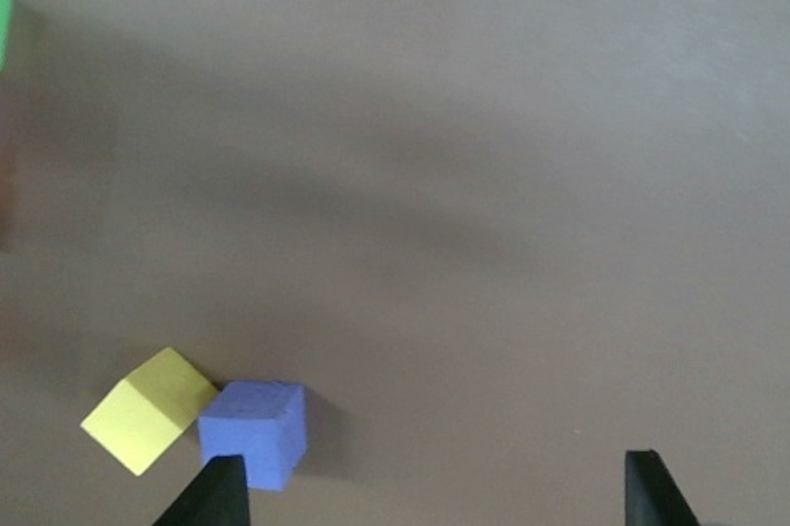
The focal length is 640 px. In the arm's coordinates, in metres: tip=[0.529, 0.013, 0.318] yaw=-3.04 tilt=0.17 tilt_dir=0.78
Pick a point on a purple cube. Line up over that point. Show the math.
Purple cube: at (256, 418)
Going straight down, the gripper lands at: (517, 212)
Offset right in the picture ≈ -0.190 m
Offset up in the picture ≈ -0.148 m
Picture right, in the arm's axes = (cos(yaw), sin(yaw)) = (cos(-3.04), sin(-3.04)) = (-0.995, -0.101)
Picture up, in the arm's axes = (-sin(yaw), cos(yaw)) = (0.101, -0.995)
Move = offset right × picture right + offset up × picture up = -0.190 × (-0.995, -0.101) + (-0.148) × (0.101, -0.995) = (0.174, 0.166) m
Target = tip + move = (0.529, 0.013) + (0.174, 0.166) = (0.703, 0.179) m
Distance to move = √(0.174² + 0.166²) = 0.240 m
Lined up to begin with (within 0.02 m)? 0.240 ≥ 0.02, so no
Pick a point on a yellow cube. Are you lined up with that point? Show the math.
Yellow cube: at (161, 399)
Going straight down, the gripper lands at: (517, 212)
Offset right in the picture ≈ -0.265 m
Offset up in the picture ≈ -0.137 m
Picture right, in the arm's axes = (cos(yaw), sin(yaw)) = (cos(-3.04), sin(-3.04)) = (-0.995, -0.101)
Picture up, in the arm's axes = (-sin(yaw), cos(yaw)) = (0.101, -0.995)
Move = offset right × picture right + offset up × picture up = -0.265 × (-0.995, -0.101) + (-0.137) × (0.101, -0.995) = (0.250, 0.163) m
Target = tip + move = (0.529, 0.013) + (0.250, 0.163) = (0.779, 0.176) m
Distance to move = √(0.250² + 0.163²) = 0.298 m
Lined up (within 0.02 m)? 0.298 ≥ 0.02, so no
